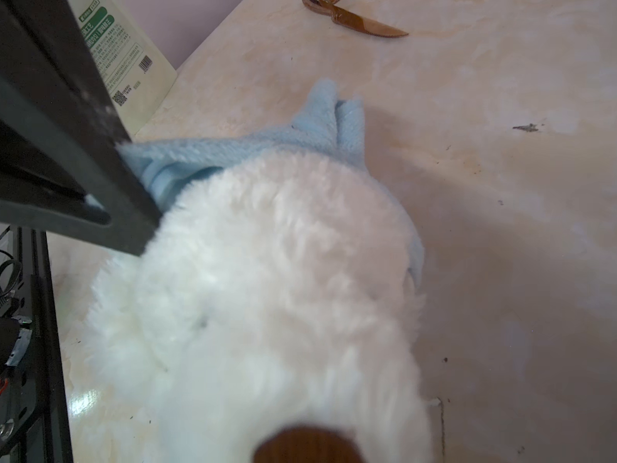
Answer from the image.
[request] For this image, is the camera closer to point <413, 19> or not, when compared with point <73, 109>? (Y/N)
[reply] N
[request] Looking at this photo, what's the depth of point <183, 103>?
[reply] 39.6 cm
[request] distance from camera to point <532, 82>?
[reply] 20.2 cm
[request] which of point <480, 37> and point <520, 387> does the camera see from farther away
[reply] Point <480, 37>
